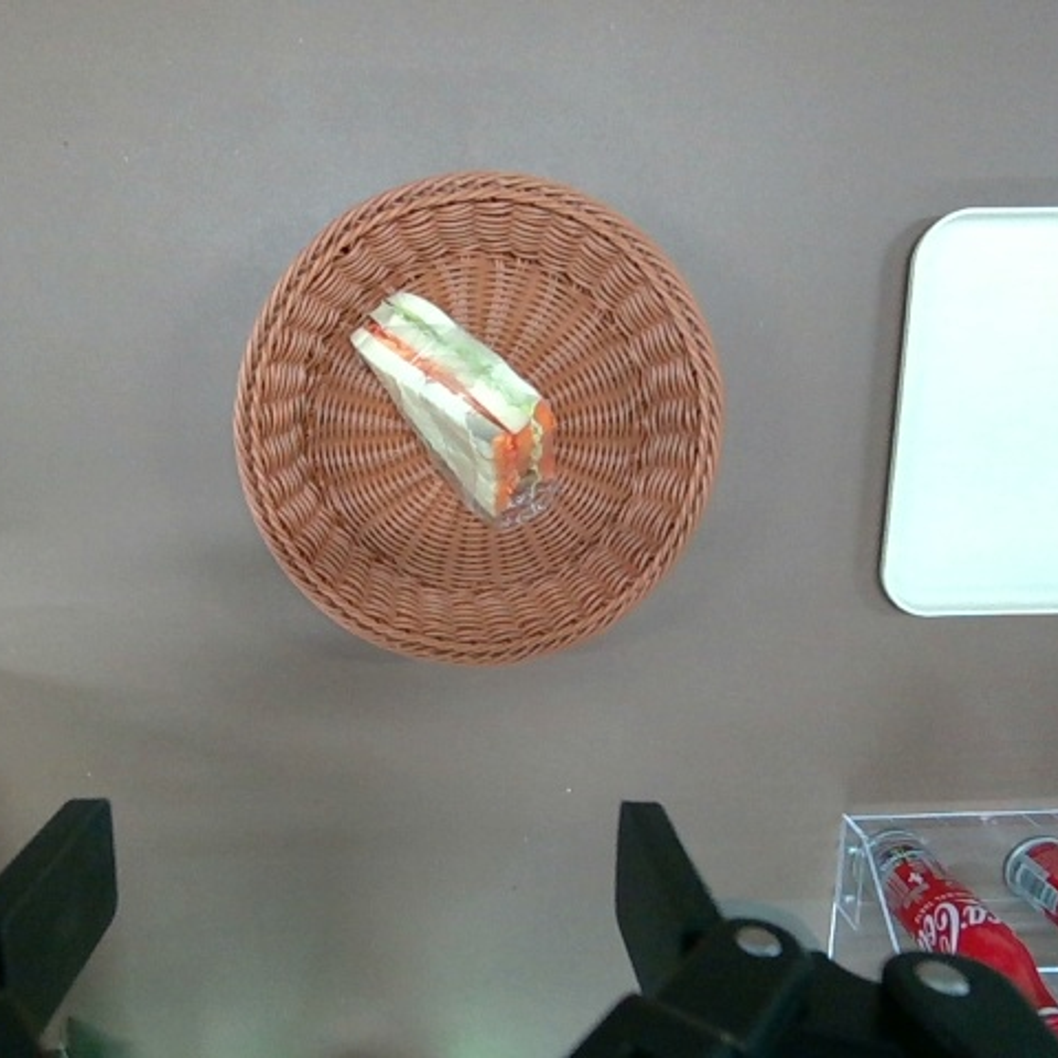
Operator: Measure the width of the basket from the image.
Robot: The basket: about 289 millimeters.
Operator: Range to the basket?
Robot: The basket sits about 554 millimeters away.
